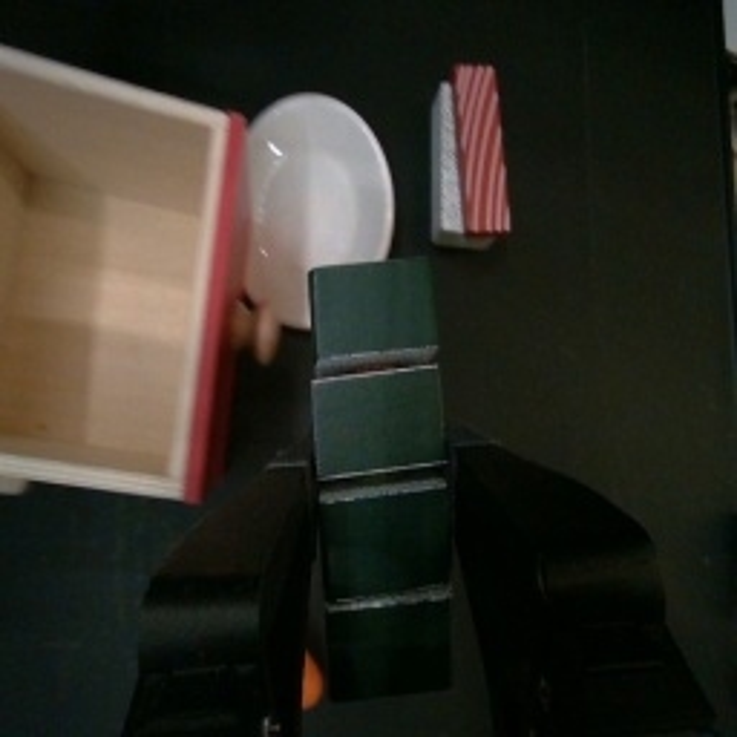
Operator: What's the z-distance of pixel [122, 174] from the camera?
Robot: Roughly 23cm from the viewpoint.
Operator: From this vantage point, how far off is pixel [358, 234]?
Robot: Estimated at 27cm.
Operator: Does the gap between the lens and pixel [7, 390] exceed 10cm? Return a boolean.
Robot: True
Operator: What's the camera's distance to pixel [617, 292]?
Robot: About 29cm from the camera.
